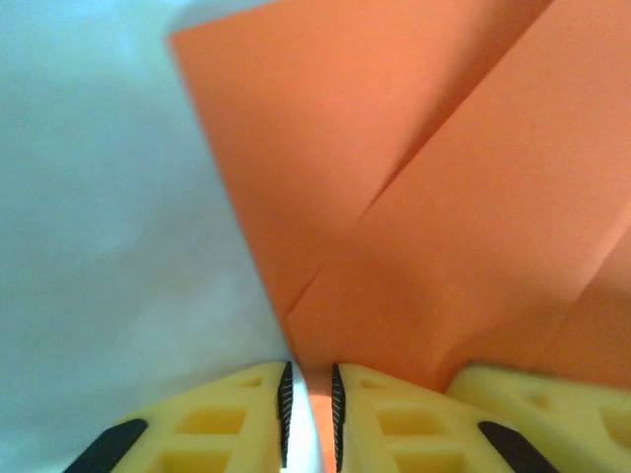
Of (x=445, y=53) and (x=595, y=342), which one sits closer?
(x=445, y=53)

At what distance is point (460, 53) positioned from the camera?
0.236 ft

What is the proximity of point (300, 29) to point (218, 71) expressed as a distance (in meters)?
0.015

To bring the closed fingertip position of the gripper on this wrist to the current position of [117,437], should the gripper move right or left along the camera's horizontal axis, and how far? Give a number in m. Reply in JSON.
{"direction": "left", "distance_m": 0.031}

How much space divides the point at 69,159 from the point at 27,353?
0.036 m

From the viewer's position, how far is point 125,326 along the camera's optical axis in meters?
0.073

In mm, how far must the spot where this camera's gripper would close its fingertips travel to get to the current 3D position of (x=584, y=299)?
70

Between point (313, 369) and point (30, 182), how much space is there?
6.8 centimetres

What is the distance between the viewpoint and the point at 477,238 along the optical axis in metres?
0.086

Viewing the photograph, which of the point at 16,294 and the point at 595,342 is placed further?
the point at 595,342

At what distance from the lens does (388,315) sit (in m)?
0.089

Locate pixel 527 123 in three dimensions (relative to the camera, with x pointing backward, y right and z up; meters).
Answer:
(-0.079, 0.045, 0.024)

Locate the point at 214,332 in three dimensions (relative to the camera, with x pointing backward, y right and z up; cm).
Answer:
(-8.1, -2.0, -1.9)

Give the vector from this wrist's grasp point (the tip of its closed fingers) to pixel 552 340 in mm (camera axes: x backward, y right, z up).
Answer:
(-1, 59, 10)

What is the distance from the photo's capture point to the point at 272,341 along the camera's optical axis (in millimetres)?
89

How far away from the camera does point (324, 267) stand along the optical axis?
82 mm

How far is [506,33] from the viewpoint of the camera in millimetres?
72

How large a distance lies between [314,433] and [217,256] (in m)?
0.062

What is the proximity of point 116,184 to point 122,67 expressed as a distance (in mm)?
18

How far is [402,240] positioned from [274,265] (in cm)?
2.8

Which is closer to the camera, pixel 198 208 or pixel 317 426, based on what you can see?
pixel 198 208

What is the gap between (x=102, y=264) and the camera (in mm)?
67

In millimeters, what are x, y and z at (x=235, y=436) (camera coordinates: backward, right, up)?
(-60, -12, -31)

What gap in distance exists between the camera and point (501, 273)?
0.090 m
